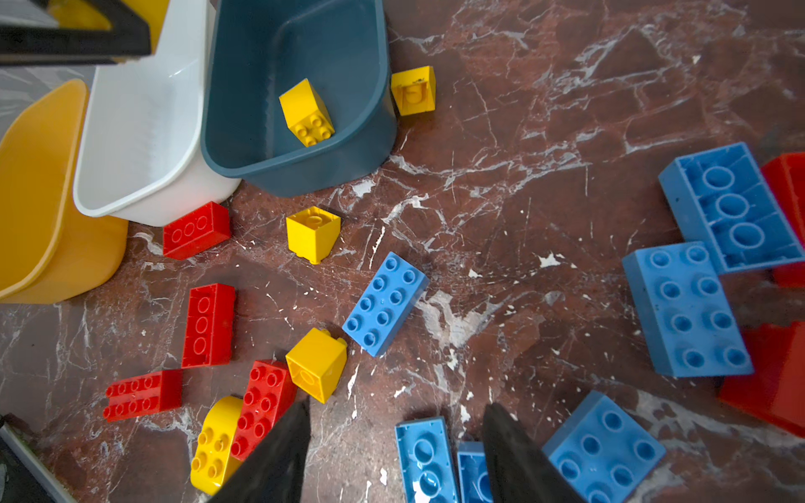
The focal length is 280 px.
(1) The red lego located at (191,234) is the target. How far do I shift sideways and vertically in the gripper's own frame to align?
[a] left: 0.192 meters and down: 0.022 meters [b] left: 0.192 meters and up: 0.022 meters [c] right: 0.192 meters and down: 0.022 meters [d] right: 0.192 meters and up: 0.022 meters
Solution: [a]
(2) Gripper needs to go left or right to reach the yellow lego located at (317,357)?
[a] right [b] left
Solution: [b]
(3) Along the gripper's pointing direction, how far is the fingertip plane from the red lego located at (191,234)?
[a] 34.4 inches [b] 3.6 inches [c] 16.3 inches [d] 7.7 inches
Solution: [d]
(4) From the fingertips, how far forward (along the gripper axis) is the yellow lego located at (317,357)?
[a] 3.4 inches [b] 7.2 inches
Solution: [a]
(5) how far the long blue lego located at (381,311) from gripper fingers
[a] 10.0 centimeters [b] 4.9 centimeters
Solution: [a]
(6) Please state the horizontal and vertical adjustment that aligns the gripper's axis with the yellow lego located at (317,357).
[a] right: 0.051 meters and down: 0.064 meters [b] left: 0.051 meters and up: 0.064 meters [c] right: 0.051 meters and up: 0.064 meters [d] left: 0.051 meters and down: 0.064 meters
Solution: [d]
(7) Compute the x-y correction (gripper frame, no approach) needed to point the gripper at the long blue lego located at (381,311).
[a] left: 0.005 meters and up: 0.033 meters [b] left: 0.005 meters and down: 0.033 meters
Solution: [b]
